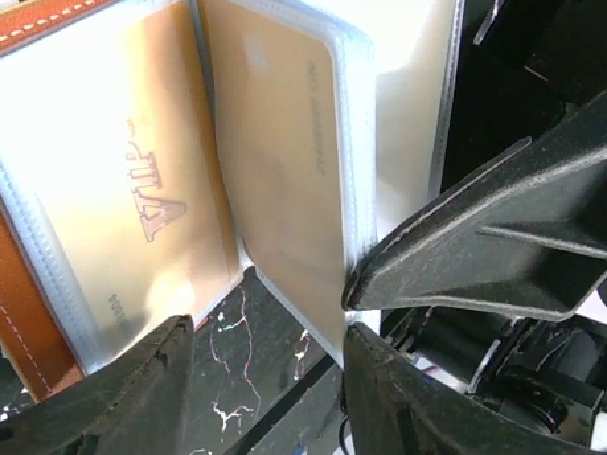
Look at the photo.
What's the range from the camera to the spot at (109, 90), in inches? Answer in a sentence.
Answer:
The depth of the spot at (109, 90) is 4.8 in.
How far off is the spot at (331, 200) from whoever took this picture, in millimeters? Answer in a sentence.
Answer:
The distance from the camera to the spot at (331, 200) is 128 mm.
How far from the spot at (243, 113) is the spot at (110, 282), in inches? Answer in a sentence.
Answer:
The vector from the spot at (110, 282) to the spot at (243, 113) has a length of 2.1 in.
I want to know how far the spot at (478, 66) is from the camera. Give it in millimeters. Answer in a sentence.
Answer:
The distance between the lens and the spot at (478, 66) is 196 mm.
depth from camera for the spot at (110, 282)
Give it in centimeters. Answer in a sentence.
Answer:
Along the camera's viewing axis, the spot at (110, 282) is 13.8 cm out.
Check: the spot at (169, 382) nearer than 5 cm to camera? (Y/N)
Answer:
N
